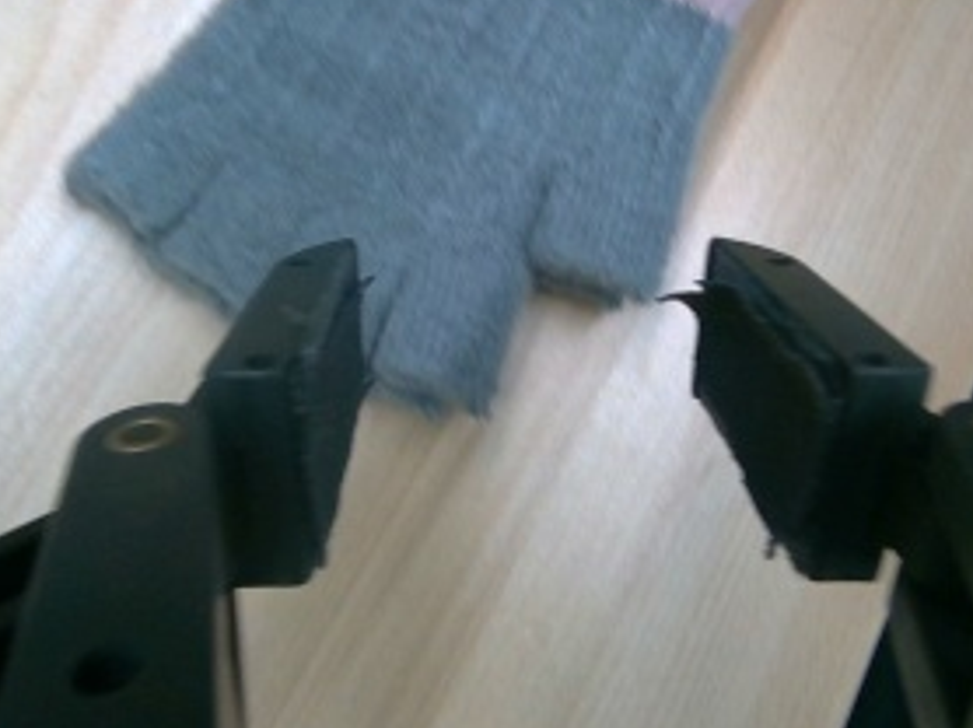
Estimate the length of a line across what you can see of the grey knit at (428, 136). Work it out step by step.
True span ≈ 11.4 cm
Endpoints: (220, 0), (657, 286)
Apparent span = √((657 − 220)² + (286 − 0)²) = 522 px
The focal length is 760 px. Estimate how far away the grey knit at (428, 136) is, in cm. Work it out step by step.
Distance = focal length × true span / apparent span = 760 × 11.4 / 522 = 16.6 cm
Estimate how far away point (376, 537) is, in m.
0.158
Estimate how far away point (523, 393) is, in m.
0.168
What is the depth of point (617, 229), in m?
0.168
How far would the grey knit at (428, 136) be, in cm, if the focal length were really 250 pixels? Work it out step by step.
Distance = focal length × true span / apparent span = 250 × 11.4 / 522 = 5.5 cm
